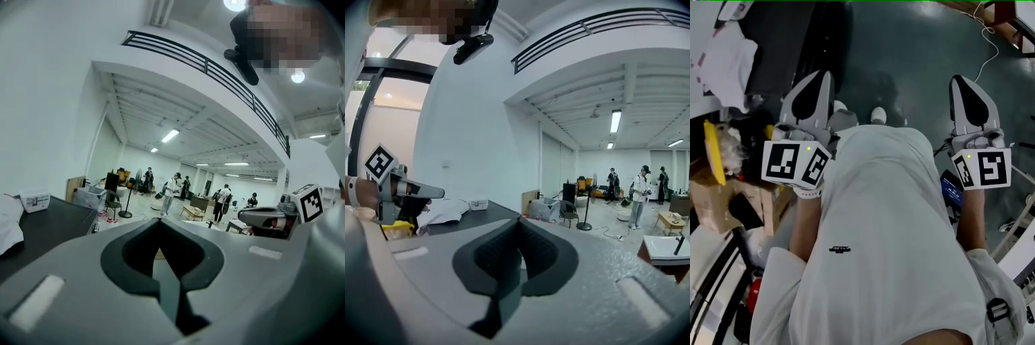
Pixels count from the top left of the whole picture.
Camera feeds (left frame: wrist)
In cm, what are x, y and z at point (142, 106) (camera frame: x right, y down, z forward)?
(-68.7, -160.4, 214.0)

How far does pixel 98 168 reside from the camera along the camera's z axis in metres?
2.659

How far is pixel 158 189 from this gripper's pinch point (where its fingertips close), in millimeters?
4892

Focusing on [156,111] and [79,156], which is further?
[156,111]

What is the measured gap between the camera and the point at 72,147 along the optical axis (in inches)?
40.69

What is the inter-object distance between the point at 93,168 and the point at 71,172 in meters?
1.316

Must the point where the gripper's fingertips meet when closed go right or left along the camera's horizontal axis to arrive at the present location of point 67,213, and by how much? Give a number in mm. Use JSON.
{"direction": "left", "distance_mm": 508}

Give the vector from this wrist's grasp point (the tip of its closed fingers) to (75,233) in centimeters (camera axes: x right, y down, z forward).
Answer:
(-36.2, 19.7, 14.7)

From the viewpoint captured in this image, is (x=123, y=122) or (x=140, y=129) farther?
(x=140, y=129)

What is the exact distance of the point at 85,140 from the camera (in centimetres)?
135.2

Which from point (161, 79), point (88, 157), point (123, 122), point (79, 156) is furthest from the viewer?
point (123, 122)

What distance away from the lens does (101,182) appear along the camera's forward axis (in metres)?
3.274

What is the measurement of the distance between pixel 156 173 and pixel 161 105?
127.87 inches

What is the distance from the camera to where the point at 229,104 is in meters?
1.381

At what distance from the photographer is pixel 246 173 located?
4.647m

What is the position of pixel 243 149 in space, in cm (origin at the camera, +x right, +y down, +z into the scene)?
(227.5, -69.6, 295.4)

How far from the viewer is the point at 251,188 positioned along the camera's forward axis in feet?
15.159

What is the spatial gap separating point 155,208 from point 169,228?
404.8 cm

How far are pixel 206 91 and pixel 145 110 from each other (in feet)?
5.434

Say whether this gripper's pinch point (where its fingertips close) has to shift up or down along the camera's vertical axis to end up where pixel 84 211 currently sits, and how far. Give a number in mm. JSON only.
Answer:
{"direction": "down", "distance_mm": 173}

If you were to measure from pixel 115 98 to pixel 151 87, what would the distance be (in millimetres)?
967

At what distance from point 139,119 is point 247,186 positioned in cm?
570.4

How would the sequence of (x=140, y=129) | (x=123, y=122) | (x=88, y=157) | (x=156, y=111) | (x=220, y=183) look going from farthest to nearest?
1. (x=220, y=183)
2. (x=140, y=129)
3. (x=123, y=122)
4. (x=156, y=111)
5. (x=88, y=157)

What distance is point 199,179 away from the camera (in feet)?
16.516

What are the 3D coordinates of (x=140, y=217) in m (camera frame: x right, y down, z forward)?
(-0.911, 1.359, 2.826)

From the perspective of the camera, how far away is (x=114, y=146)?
3.830 m

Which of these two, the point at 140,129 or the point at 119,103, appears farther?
the point at 140,129
